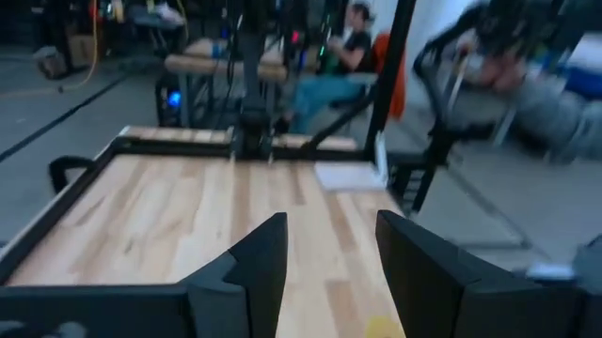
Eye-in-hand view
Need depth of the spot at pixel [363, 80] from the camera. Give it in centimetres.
264.5
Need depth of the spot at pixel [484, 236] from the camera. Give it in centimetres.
214.1
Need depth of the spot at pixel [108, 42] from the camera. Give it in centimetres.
400.1
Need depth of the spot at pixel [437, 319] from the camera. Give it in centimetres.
6.7
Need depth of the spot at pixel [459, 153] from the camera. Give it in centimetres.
344.3
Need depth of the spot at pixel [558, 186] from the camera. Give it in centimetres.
301.1
